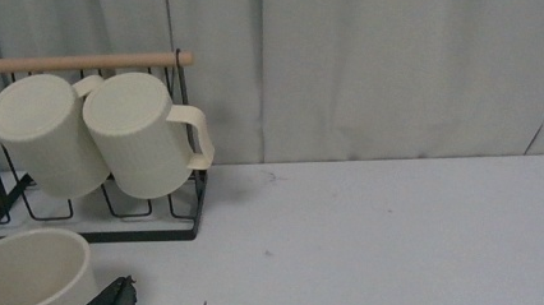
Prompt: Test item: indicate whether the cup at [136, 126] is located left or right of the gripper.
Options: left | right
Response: left

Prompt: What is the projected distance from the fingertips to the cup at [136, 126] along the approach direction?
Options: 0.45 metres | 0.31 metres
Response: 0.31 metres

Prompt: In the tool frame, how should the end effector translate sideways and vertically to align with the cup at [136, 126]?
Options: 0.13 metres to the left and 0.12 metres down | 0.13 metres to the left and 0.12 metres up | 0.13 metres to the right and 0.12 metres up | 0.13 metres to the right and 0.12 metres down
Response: 0.13 metres to the left and 0.12 metres down

